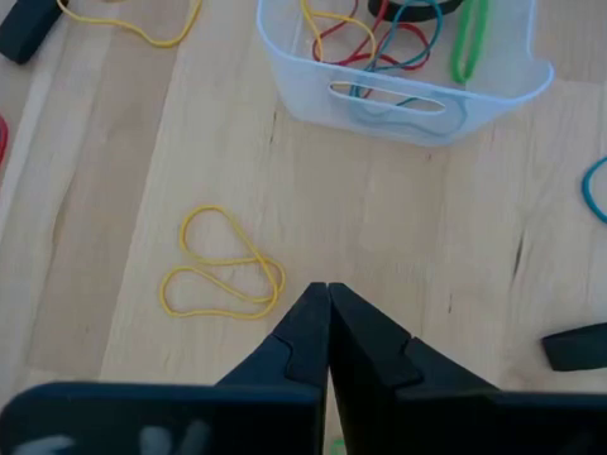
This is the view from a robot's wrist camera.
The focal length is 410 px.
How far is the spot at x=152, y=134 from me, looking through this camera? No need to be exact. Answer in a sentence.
The distance between the camera and the spot at x=152, y=134 comes out to 262 mm.
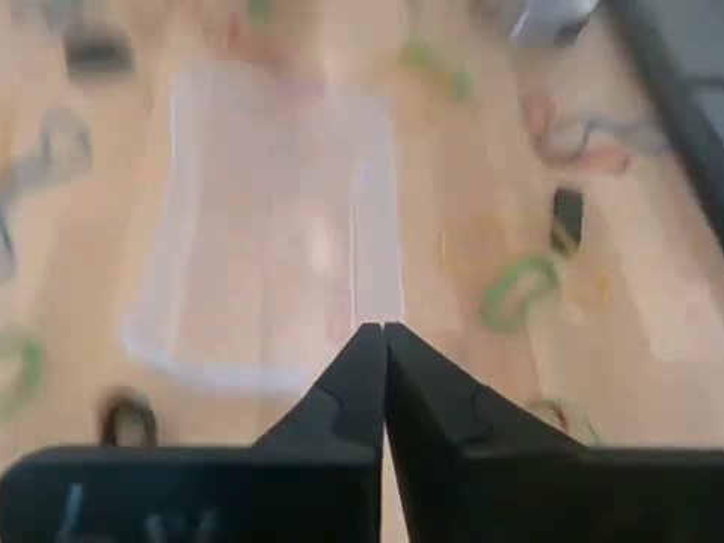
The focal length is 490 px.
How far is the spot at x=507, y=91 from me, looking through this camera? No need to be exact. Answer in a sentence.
The distance between the camera and the spot at x=507, y=91 comes out to 482 mm.
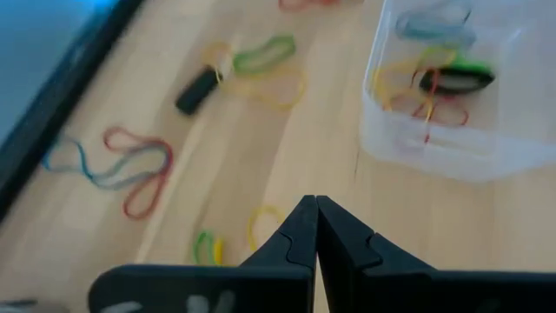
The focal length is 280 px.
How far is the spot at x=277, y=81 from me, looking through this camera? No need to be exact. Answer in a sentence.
The distance between the camera and the spot at x=277, y=81 comes out to 303 mm.
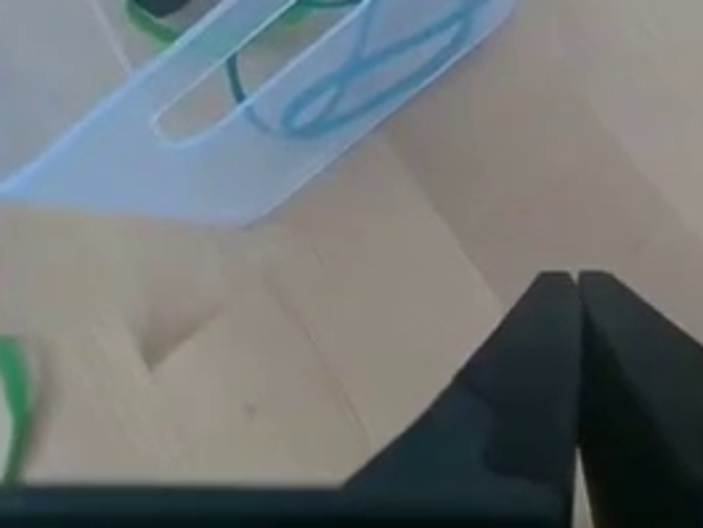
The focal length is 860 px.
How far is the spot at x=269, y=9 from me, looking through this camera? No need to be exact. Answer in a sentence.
The distance between the camera and the spot at x=269, y=9 comes out to 168 mm.
